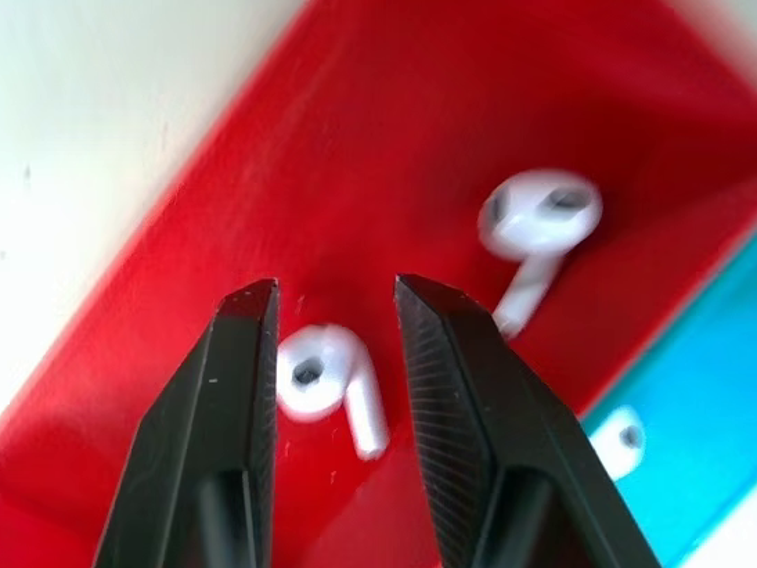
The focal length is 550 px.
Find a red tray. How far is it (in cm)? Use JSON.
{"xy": [478, 24], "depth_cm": 10.5}
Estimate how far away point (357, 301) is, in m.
0.12
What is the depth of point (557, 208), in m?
0.10
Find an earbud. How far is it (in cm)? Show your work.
Pixel: (539, 214)
Opposite edges: (482, 212), (558, 267)
Size in pixels = √((558 - 482)² + (267 - 212)²) = 94 px
Real size ≈ 1.9 cm
Distance = focal length · real size / size in pixels = 550 · 1.9 / 94 = 11.1 cm
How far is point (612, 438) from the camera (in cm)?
11.4
